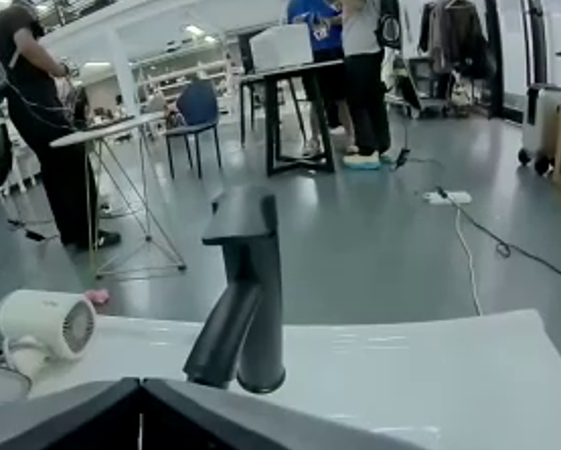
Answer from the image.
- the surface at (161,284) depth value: 1.155 meters
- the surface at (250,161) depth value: 2.676 meters
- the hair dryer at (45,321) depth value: 0.237 meters
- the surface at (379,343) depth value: 0.299 meters
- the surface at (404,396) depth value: 0.255 meters
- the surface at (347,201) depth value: 1.788 meters
